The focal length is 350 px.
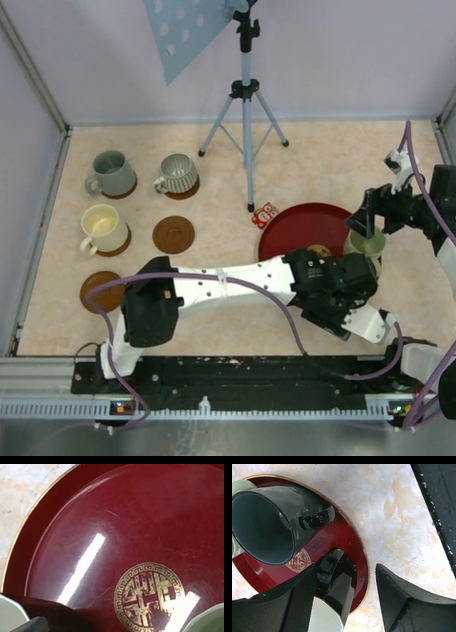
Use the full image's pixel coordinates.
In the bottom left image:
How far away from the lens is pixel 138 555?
34.5 cm

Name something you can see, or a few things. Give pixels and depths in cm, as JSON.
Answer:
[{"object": "red tray", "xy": [177, 518], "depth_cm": 33.8}]

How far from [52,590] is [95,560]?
5.7 centimetres

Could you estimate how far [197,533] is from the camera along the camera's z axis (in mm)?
326

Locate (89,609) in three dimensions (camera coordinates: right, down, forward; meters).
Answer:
(-0.022, 0.062, 0.355)

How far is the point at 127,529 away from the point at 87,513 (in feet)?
0.163

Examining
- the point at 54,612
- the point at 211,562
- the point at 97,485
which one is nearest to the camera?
the point at 54,612

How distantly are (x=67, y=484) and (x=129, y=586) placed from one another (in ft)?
0.411

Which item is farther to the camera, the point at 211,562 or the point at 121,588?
the point at 121,588

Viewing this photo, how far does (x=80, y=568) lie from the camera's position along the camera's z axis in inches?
14.56

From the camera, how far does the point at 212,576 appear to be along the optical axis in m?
0.312

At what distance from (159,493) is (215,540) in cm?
7.4

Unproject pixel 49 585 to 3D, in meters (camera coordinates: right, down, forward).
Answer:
(-0.065, 0.040, 0.380)

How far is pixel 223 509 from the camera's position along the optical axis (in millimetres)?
320

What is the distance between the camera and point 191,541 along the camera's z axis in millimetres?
326

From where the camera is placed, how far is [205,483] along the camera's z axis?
33.3 cm

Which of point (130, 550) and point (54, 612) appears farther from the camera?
point (130, 550)

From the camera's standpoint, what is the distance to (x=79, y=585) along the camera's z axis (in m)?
0.366
